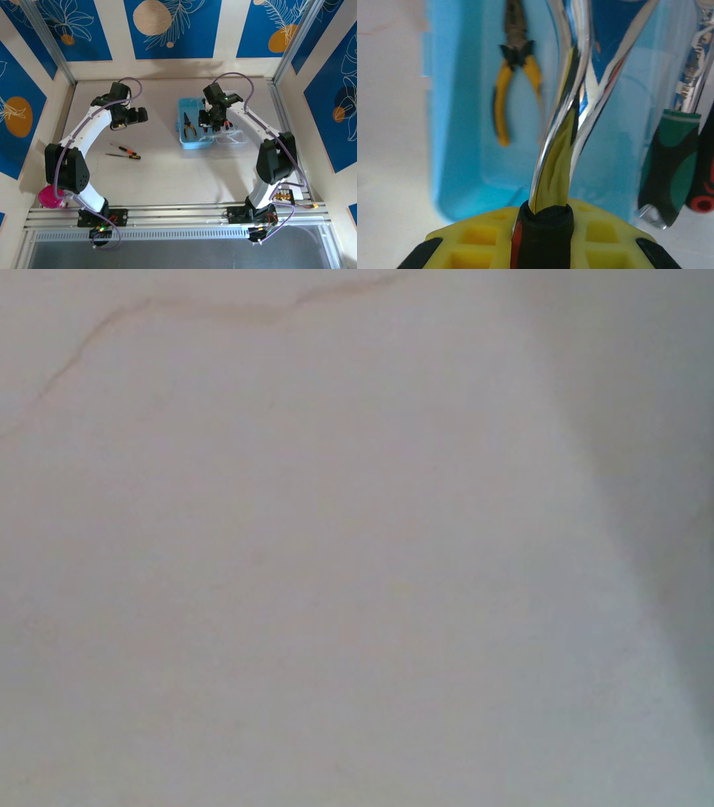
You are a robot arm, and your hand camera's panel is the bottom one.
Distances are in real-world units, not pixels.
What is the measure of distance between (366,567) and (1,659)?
0.288 feet

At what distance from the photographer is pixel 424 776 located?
261 mm

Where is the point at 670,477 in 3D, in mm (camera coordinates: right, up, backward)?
(78, 16, -283)

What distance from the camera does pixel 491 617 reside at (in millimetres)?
265

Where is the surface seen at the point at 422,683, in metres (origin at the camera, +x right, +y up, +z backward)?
(0.015, -0.035, -0.259)

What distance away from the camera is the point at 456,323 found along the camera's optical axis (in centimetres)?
25.6

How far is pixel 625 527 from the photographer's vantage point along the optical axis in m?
0.279

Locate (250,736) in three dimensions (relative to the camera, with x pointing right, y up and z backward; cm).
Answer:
(-2.5, -4.6, -24.2)

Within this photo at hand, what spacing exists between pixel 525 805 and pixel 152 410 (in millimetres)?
136

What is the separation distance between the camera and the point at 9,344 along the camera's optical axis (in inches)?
8.46

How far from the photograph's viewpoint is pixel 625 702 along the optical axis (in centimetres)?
28.2

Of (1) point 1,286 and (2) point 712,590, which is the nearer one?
(1) point 1,286

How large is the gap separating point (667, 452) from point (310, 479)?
9.7 cm

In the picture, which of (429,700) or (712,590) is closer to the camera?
(429,700)

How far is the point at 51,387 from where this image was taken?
0.719 feet

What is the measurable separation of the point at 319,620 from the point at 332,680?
1.5cm

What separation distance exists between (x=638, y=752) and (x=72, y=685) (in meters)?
0.149

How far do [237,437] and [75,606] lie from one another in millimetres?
53

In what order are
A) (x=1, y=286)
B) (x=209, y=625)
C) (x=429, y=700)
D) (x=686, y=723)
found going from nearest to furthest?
(x=1, y=286), (x=209, y=625), (x=429, y=700), (x=686, y=723)

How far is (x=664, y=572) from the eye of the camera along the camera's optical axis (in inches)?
11.18

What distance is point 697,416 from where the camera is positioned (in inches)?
11.21

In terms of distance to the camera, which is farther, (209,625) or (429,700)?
(429,700)

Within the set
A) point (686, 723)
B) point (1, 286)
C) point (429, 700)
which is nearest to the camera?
point (1, 286)
